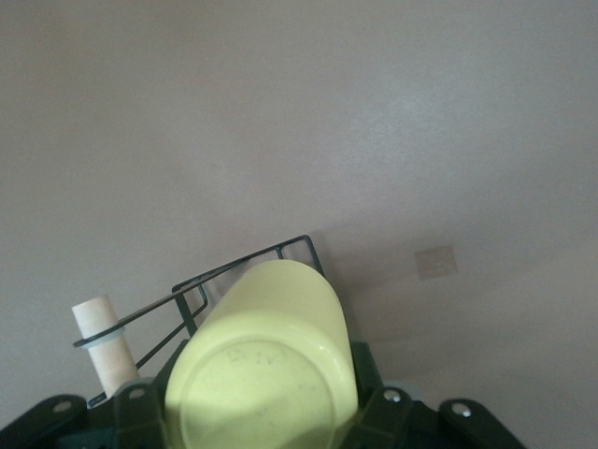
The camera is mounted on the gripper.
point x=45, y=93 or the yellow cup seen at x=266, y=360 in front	The yellow cup seen at x=266, y=360.
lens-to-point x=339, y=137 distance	29.3cm.
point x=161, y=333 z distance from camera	33.8cm.
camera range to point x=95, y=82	33.2cm.
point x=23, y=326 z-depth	36.8cm.
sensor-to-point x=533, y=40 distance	26.1cm.
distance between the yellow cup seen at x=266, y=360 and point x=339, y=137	21.9cm.
